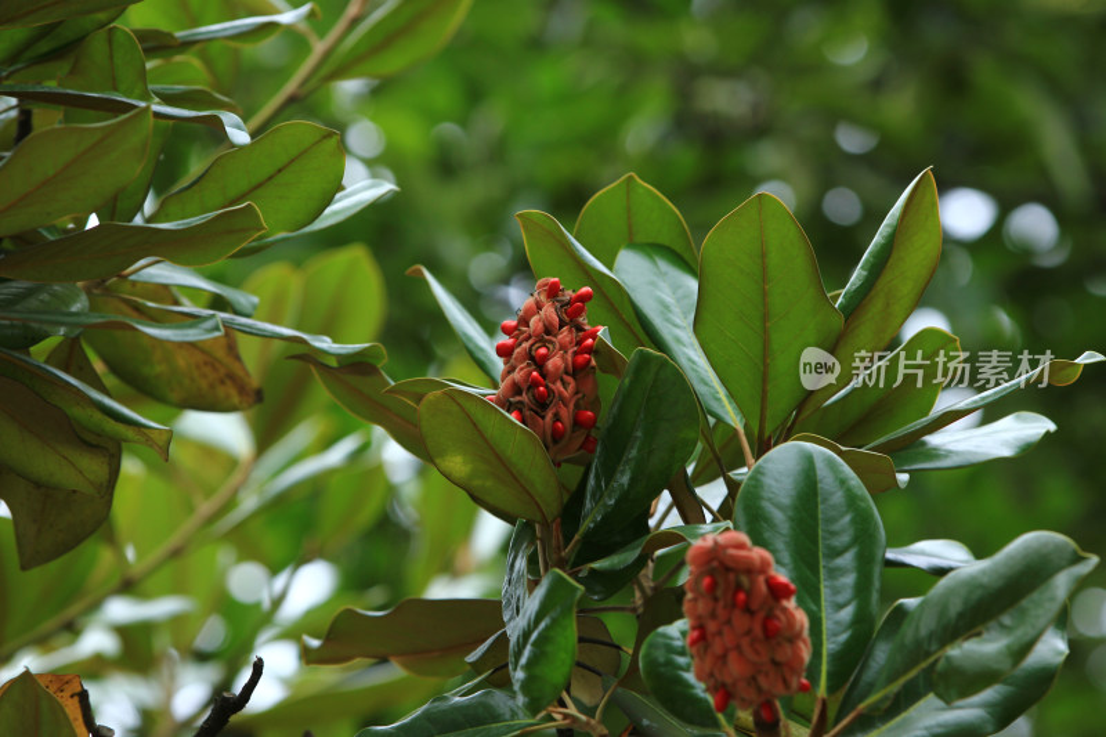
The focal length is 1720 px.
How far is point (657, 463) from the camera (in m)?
0.946
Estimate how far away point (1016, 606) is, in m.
0.827
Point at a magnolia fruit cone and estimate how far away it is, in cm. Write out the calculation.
Position in the image: (743, 624)
Edge pixels: (716, 535), (770, 707)
Apparent size = √((770 − 716)² + (707 − 535)²) = 180 px
Real size ≈ 8.5 cm
Distance = focal length × real size / apparent size = 1720 × 8.5 / 180 = 81.2 cm
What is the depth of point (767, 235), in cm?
99.7
